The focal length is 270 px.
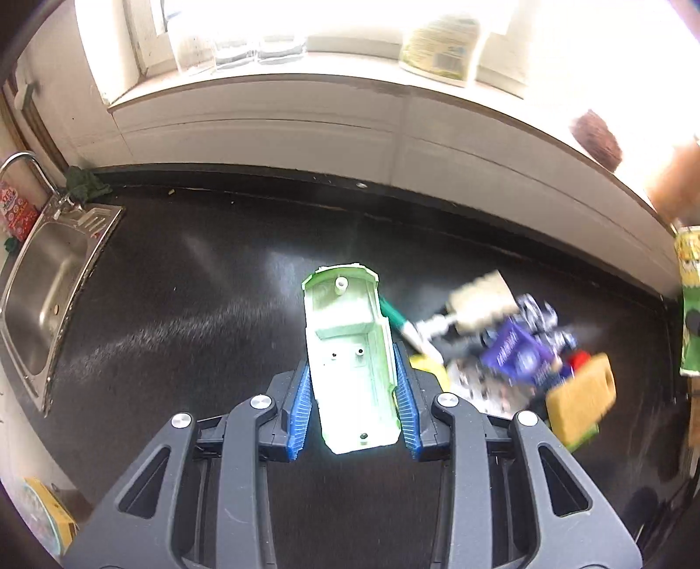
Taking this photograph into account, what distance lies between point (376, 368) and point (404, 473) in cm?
16.9

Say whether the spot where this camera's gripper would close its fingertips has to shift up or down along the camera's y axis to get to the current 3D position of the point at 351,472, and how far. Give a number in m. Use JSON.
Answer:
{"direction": "down", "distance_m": 0.135}

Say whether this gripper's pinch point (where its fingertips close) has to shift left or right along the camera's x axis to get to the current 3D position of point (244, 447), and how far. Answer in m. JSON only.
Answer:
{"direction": "left", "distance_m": 0.027}

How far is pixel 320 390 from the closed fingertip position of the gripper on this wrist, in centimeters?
2.9

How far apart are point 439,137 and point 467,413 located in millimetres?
253

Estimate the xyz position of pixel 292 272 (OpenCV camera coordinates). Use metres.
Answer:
(-0.065, -0.013, 0.290)

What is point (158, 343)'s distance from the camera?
24.0 centimetres

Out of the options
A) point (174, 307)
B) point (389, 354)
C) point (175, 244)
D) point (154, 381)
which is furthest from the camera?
point (175, 244)

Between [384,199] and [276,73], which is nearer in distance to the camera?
[276,73]

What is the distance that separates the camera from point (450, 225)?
12.37 inches

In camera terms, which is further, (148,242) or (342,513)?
(148,242)

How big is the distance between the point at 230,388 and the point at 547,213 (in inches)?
16.25

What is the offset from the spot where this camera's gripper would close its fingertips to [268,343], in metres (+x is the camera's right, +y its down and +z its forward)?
(-0.081, 0.024, 0.122)

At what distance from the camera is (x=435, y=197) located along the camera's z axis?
0.302 m

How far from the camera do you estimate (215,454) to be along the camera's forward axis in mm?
62

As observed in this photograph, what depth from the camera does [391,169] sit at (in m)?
0.284

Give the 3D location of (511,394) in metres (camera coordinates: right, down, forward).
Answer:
(0.173, 0.119, 0.235)

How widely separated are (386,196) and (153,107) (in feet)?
1.124

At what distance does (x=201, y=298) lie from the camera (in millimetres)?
269

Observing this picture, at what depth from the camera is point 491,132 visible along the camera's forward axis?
206mm

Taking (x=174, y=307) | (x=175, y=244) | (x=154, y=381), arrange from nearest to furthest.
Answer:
(x=154, y=381) → (x=174, y=307) → (x=175, y=244)

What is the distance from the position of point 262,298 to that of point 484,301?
0.758ft

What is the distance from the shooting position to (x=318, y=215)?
12.96 inches

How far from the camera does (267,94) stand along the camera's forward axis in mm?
219

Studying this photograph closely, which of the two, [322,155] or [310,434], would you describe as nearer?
[310,434]

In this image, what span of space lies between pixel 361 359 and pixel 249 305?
0.626 ft

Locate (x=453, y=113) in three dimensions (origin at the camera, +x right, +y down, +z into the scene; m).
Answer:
(0.095, -0.160, 0.202)
